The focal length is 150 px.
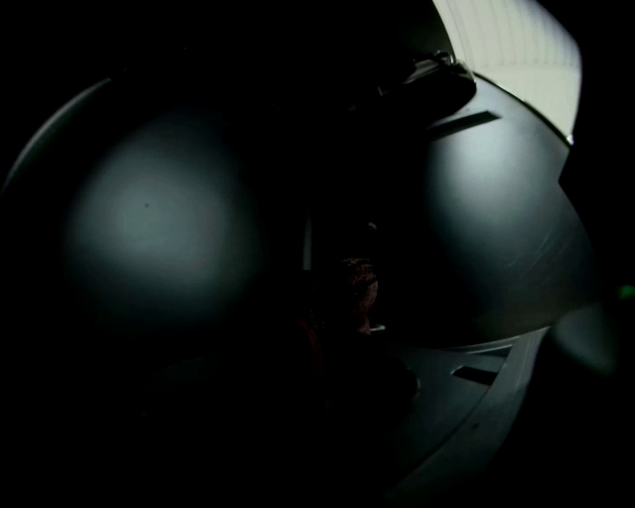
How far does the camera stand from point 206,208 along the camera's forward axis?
0.356ft

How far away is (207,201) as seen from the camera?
0.11 m

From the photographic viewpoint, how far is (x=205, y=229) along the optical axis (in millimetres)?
107

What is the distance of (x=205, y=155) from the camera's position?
0.360 ft

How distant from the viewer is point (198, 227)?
0.10 m

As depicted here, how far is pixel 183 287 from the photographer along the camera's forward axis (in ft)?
0.29

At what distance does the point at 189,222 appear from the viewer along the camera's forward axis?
0.10 metres
